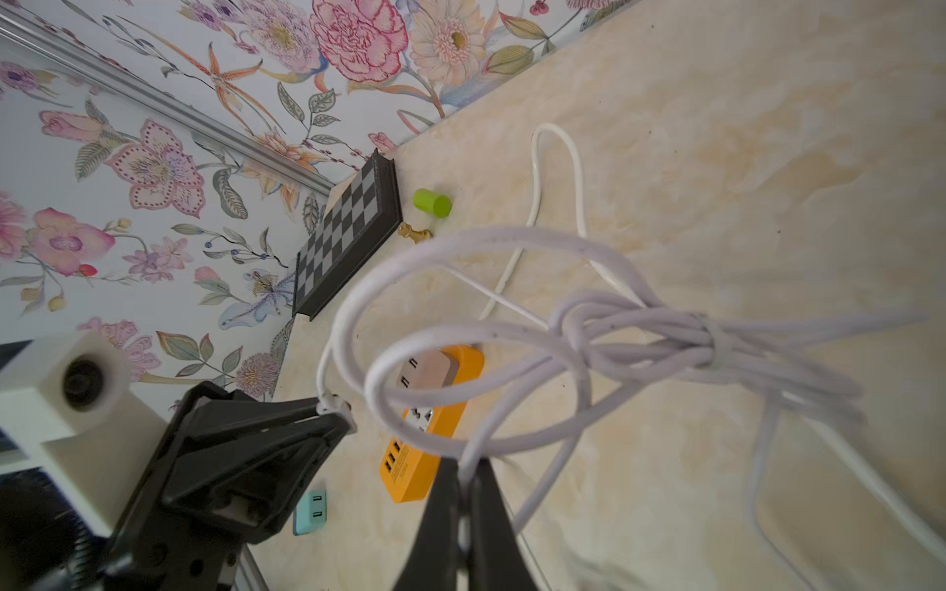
> Should the TCP slide left or right to align with the green cylinder?
It's left for the green cylinder.
> How much do the fingers need to go left or right to get in line with the orange power strip? [cm]
6 centimetres to the left, more or less.
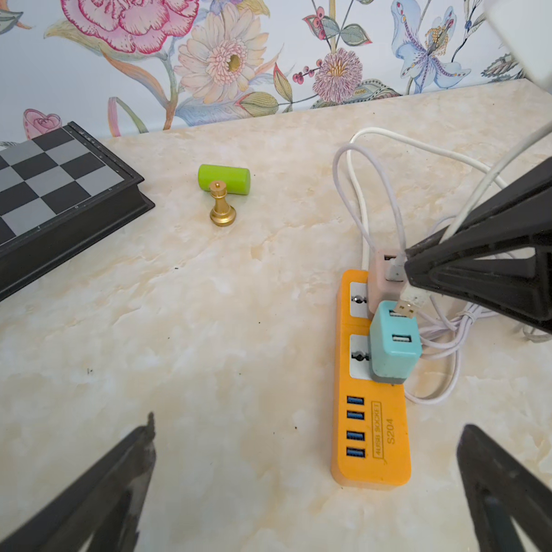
> Should the TCP slide left or right to align with the teal adapter?
It's right for the teal adapter.
> How much do the fingers need to go left or right to get in line with the orange power strip? [cm]
4 centimetres to the right, more or less.
